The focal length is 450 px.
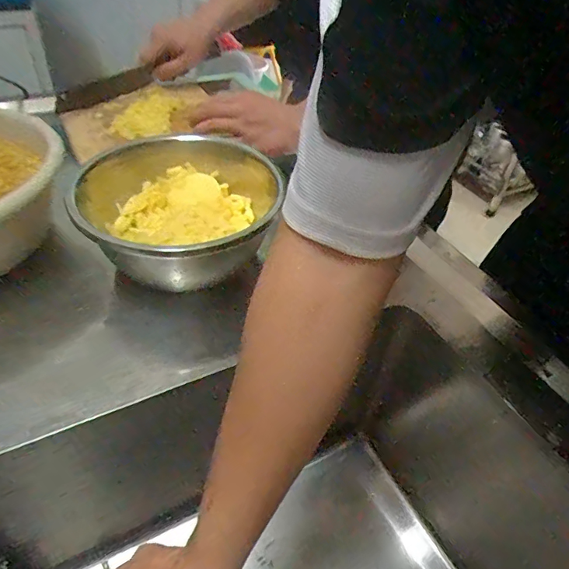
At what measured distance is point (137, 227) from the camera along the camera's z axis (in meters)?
0.520

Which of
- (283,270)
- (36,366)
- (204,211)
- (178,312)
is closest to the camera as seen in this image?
(283,270)

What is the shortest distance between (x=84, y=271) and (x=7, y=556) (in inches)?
12.12

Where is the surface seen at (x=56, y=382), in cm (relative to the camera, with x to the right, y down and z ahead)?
(-19.5, 8.3, 38.5)

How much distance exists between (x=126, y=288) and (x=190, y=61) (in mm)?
495

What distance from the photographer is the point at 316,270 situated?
27.4 cm

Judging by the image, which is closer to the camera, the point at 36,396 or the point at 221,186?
the point at 36,396

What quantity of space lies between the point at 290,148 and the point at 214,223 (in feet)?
0.618

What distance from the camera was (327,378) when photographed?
0.948ft

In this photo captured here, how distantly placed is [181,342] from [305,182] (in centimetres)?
22.7

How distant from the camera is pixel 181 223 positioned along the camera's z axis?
1.598ft

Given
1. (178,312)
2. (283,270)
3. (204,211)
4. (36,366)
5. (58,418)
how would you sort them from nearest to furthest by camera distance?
(283,270)
(58,418)
(36,366)
(178,312)
(204,211)

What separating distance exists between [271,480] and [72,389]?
0.190m

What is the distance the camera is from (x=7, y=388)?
0.379 metres

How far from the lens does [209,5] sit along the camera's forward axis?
2.496 feet

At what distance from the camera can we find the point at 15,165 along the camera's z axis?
0.499m

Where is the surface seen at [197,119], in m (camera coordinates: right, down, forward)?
(-0.119, -0.225, 0.615)

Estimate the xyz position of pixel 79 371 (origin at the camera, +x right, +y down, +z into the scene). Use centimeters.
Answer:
(-17.8, 7.6, 39.2)

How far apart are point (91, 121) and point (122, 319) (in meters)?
0.392

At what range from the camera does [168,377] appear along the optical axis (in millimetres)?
394

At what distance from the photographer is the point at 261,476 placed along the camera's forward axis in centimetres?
30.6

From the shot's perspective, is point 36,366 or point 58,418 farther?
point 36,366

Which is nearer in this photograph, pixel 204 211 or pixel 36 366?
pixel 36 366
